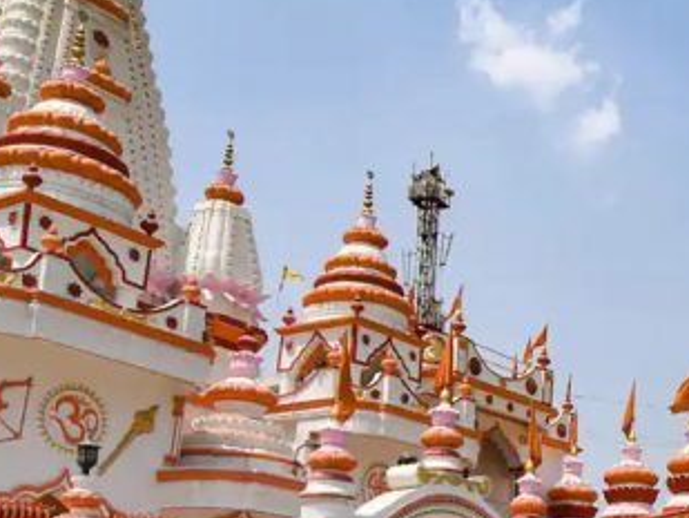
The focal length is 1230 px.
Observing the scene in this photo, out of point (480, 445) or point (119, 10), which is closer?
point (119, 10)

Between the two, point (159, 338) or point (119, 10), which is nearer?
point (159, 338)

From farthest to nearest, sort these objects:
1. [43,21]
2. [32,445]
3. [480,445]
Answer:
[480,445] > [43,21] > [32,445]

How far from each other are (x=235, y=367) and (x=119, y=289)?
3.65 m

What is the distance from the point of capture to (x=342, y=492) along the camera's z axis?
43.3 ft

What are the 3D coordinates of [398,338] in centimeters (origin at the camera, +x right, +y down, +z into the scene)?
(115, 169, 2613)

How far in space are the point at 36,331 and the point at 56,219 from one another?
228 cm

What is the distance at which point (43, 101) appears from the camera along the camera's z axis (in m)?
19.1

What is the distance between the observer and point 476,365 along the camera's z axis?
28206 millimetres

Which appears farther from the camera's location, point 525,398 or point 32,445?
point 525,398

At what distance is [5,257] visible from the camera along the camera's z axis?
51.6 feet

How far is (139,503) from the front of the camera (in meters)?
17.0

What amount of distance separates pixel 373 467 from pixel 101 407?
8.17m

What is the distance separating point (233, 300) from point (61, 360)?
902cm

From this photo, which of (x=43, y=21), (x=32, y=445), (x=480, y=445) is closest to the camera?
(x=32, y=445)

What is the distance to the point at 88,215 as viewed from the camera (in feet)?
56.3

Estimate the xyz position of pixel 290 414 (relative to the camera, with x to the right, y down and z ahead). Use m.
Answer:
(-1.03, 3.01, 23.93)

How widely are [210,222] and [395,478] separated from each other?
1240cm

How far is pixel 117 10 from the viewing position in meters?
24.0

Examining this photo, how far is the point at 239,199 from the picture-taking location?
2773 cm

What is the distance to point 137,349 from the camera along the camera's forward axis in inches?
642

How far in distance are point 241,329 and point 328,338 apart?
129 inches

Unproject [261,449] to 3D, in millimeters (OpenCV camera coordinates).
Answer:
(-1221, 2849, 18405)
